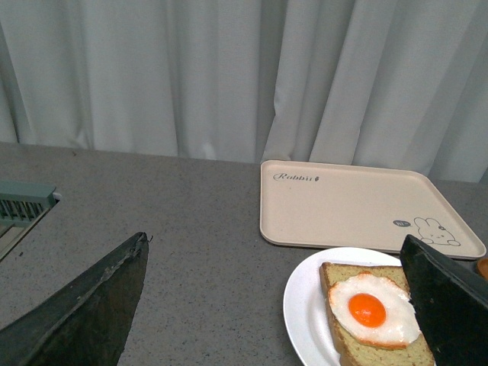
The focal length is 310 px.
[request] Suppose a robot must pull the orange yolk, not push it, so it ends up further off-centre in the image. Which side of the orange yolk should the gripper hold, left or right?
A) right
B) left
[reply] A
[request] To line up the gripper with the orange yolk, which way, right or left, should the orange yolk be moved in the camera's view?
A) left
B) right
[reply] A
